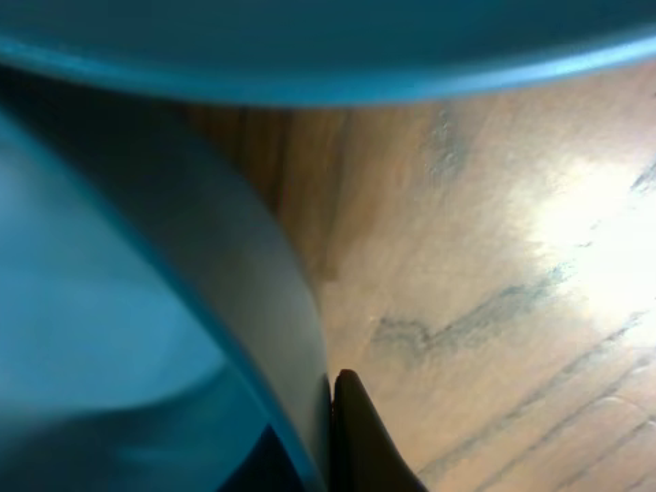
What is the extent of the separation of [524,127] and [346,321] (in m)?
0.063

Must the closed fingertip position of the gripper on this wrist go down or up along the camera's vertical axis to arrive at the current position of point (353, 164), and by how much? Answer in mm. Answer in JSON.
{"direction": "up", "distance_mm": 52}

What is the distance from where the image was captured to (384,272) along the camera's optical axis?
11.0 centimetres

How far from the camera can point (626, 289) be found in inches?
4.08

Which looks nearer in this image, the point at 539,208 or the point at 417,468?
the point at 539,208

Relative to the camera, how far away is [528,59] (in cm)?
8.4

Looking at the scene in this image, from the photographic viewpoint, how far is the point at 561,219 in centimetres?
9.8

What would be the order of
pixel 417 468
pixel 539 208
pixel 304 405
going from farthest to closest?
pixel 417 468 → pixel 539 208 → pixel 304 405

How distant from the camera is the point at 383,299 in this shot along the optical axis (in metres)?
0.113

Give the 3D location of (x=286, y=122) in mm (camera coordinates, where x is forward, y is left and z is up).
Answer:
(96, 9, 27)

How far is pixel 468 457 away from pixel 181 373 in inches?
3.51

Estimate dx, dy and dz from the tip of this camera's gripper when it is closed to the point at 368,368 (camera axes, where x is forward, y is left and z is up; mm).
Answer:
(29, -13, 0)

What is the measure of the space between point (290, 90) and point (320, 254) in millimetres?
39

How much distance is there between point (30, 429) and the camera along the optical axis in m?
0.134

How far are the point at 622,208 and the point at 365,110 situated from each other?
0.194ft

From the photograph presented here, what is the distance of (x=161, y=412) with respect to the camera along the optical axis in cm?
13.0

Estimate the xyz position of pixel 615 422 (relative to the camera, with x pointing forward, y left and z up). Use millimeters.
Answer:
(122, -79, -49)

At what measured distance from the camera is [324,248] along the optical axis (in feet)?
0.356

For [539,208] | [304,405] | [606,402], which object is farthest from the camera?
[606,402]

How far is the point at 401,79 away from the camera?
0.088 metres

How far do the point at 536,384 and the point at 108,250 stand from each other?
0.383 feet

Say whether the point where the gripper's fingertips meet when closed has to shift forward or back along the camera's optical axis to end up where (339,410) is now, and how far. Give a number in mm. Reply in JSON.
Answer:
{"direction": "back", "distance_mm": 21}

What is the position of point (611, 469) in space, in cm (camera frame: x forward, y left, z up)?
(13.0, -8.3, -6.5)

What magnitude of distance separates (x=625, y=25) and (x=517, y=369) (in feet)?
0.269

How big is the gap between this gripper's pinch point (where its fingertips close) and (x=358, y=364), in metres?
0.030

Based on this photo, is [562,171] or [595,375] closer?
[562,171]
